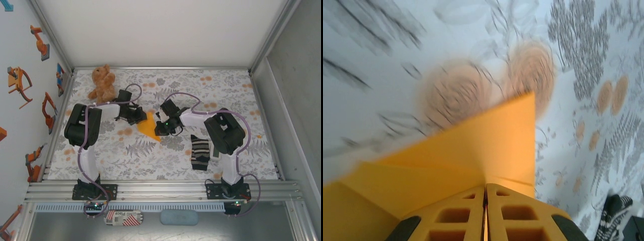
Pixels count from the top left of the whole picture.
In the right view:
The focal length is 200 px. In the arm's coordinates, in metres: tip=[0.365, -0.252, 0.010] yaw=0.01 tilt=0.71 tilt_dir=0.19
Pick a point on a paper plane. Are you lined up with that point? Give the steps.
Paper plane: at (488, 145)
Where the gripper would land if lowered straight down: (483, 192)
Offset right in the picture: about 0.003 m
Offset up in the picture: about 0.024 m
Picture right, in the arm's axes = (cos(yaw), sin(yaw)) = (cos(0.01), sin(0.01)) = (1.000, 0.010)
Picture up, in the arm's axes = (-sin(yaw), cos(yaw)) = (-0.010, 1.000)
Move = offset right * picture right + offset up * picture up = 0.003 * (1.000, 0.010) + 0.024 * (-0.010, 1.000) = (0.003, 0.024) m
Target = tip + move = (0.365, -0.252) + (0.003, 0.024) = (0.368, -0.228) m
Length of the move = sqrt(0.003^2 + 0.024^2) = 0.024 m
Lined up (within 0.02 m)? 0.024 >= 0.02, so no
